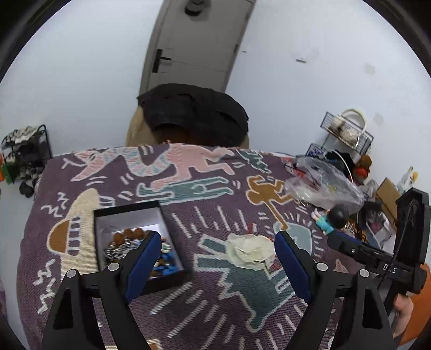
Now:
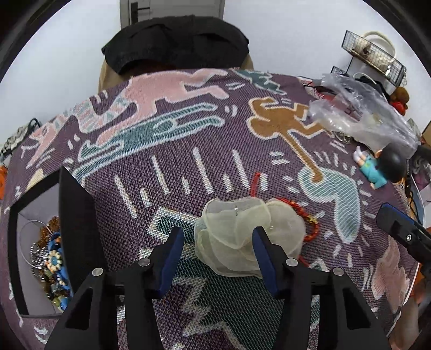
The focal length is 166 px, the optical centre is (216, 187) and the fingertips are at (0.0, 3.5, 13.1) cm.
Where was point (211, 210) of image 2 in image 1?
[231, 238]
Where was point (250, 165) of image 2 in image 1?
[248, 218]
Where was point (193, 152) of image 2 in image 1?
[218, 208]
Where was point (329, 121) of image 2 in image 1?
[296, 193]
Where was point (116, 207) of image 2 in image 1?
[176, 230]
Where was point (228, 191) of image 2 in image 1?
[237, 230]
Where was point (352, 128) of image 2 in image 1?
[311, 197]
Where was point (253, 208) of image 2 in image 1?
[253, 238]
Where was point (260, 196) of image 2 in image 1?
[254, 234]
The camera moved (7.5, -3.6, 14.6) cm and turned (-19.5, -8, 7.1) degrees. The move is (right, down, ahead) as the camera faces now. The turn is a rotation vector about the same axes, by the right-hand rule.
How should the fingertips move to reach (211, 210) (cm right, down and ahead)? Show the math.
In image 1: (231, 238)
Lens distortion: small
Without the rotation = (231, 238) rotated by (19.5, 8, -7.1) degrees = (257, 177)
Disparity in x = 257 - 211 = 46 px
Pixels from centre = 257 - 216 = 41 px
Depth = (focal length × move right - pixels from centre × move ahead) / disparity = (166 × 7.5 - 41 × 14.6) / 46 = (1245 - 598.6) / 46 = 646.4 / 46 = 14.1 cm
Right of the camera = (x - centre x) × depth / focal length = (211 - 216) × 14.1 / 166 = -0.4 cm
Down from the camera = (y - centre y) × depth / focal length = (210 - 187) × 14.1 / 166 = 2.0 cm
From the fingertips = (right, down, depth) - fingertips = (-0.4, 2.0, 14.1) - (0.0, 3.5, 13.1) = (-0.4, -1.5, 1.0) cm
Between the fingers? maybe
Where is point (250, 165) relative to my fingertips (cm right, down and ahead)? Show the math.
In image 1: (248, 218)
Lens distortion: small
Without the rotation = (248, 218) rotated by (19.5, 8, -7.1) degrees = (273, 155)
Disparity in x = 273 - 250 = 23 px
Pixels from centre = 273 - 216 = 57 px
Depth = (focal length × move right - pixels from centre × move ahead) / disparity = (166 × 7.5 - 57 × 14.6) / 23 = (1245 - 832.2) / 23 = 412.8 / 23 = 17.9 cm
Right of the camera = (x - centre x) × depth / focal length = (250 - 216) × 17.9 / 166 = 3.7 cm
Down from the camera = (y - centre y) × depth / focal length = (165 - 187) × 17.9 / 166 = -2.4 cm
From the fingertips = (right, down, depth) - fingertips = (3.7, -2.4, 17.9) - (0.0, 3.5, 13.1) = (3.7, -5.9, 4.8) cm
Between the fingers? no
